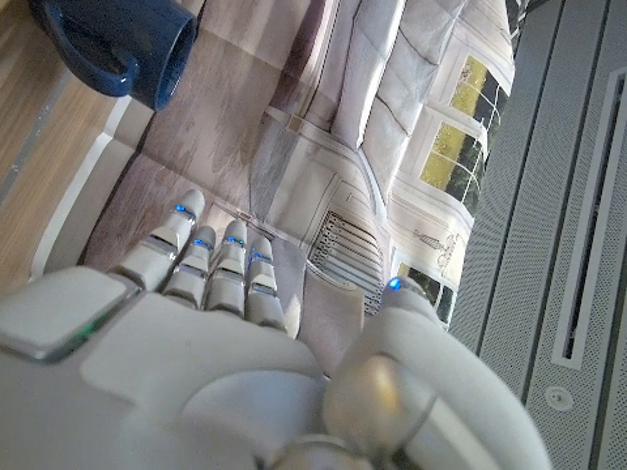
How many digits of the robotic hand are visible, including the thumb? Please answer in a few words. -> Five digits
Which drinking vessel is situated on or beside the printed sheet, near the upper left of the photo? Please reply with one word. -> Mug
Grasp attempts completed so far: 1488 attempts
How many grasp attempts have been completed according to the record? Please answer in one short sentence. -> A total of 1488 attempts have been completed.
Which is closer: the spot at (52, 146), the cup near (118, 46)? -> cup near (118, 46)
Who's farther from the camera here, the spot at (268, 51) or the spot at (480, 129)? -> spot at (480, 129)
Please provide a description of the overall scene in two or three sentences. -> A pale robotic hand with small glowing lights on its digits reaches over a creased sheet printed with what appears to be a building or vehicle interior. A dark blue mug is at the upper left, near a wood-grain surface. A grey perforated panel runs along the right side.
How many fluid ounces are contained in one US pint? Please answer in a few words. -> 16 US fluid ounces
